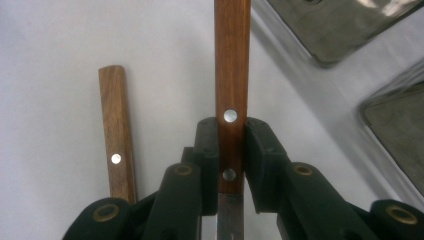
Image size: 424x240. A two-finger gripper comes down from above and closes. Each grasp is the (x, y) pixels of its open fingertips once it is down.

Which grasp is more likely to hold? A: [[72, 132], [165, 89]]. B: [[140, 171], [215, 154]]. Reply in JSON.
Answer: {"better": "A", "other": "finger_hits_object"}

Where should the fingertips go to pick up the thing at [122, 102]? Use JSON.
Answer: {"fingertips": [[93, 135], [149, 125]]}

